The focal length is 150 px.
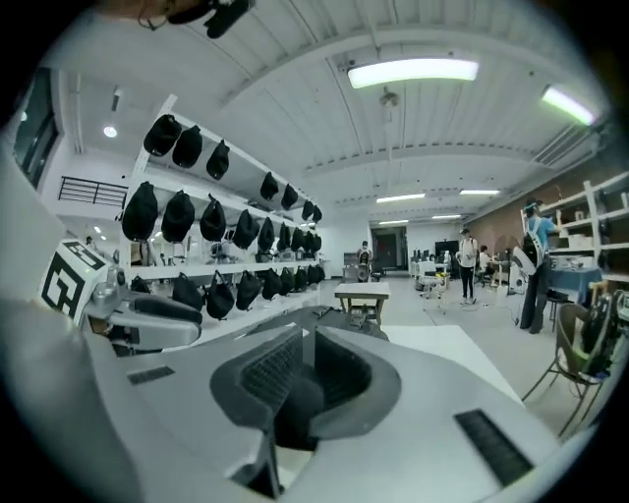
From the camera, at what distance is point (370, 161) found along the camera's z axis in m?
2.28

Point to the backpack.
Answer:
[329, 317]

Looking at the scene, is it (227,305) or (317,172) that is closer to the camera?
(227,305)

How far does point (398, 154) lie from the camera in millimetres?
2056

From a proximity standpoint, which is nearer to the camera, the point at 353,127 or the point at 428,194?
the point at 353,127

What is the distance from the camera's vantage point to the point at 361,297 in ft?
5.24

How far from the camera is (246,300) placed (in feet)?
3.01

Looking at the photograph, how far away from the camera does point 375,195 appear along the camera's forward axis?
4072 millimetres

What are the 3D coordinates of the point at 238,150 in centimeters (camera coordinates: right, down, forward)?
(-55.2, -76.5, 90.8)

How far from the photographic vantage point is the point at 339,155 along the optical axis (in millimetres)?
2401

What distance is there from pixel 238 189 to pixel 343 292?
1700 mm

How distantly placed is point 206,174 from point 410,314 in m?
3.50

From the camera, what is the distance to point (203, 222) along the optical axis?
68.3 cm

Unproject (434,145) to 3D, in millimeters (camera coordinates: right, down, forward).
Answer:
(2083, -1830, 1754)

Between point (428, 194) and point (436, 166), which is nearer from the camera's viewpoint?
point (436, 166)

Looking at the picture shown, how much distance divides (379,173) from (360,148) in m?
0.98

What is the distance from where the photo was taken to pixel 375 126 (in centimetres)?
163.5

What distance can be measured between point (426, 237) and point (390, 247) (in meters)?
1.31
